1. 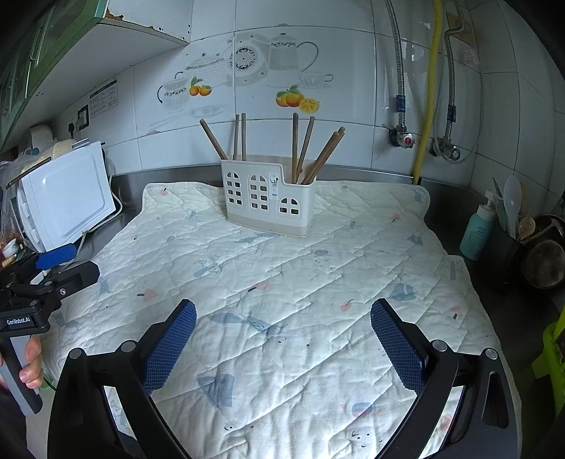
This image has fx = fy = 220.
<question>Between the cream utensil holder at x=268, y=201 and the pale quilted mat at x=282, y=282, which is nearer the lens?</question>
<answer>The pale quilted mat.</answer>
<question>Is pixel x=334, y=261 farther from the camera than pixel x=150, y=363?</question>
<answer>Yes.</answer>
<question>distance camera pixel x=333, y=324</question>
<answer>0.25 metres.</answer>
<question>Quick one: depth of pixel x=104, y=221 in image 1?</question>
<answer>0.52 metres.</answer>
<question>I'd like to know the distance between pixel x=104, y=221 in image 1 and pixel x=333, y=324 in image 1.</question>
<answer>0.70 metres.</answer>
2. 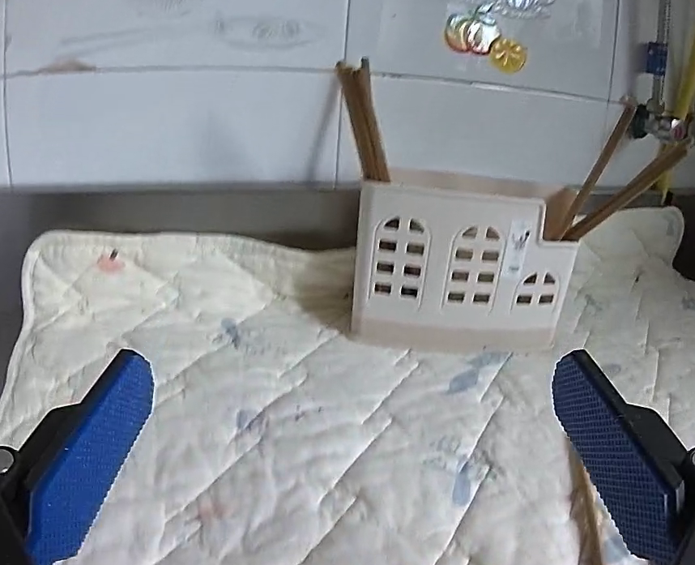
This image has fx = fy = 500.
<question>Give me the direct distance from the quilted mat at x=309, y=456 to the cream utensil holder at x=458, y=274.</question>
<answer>0.19 metres.</answer>
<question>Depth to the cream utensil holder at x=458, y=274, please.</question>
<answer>0.40 metres.</answer>
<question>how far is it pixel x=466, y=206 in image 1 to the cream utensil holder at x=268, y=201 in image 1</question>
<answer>0.54 metres.</answer>
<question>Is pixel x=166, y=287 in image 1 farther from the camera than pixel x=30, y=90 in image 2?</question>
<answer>No.</answer>
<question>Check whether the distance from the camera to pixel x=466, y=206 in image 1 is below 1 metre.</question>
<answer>Yes.</answer>
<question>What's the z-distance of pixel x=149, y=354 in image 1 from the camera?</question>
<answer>0.06 metres.</answer>
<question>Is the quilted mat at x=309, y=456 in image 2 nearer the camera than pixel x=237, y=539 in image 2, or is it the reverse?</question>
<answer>Pixel x=237, y=539 in image 2.</answer>
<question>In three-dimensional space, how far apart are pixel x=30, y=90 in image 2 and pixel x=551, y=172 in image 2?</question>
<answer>0.56 metres.</answer>
